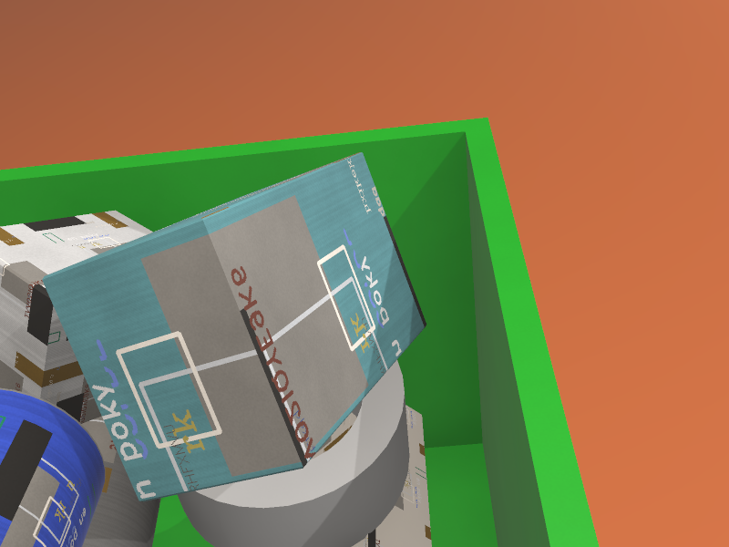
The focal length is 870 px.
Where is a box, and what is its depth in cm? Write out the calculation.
Location: (241, 329)
Opposite edges: (201, 213), (303, 466)
Apparent span = √((303 − 201)² + (466 − 213)²) = 273 px
Actual span ≈ 8.3 cm
Distance from the camera = focal length × actual span / apparent span = 870 × 8.3 / 273 = 26.5 cm
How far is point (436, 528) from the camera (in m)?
0.497
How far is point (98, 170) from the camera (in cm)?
43.0
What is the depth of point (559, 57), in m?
1.006
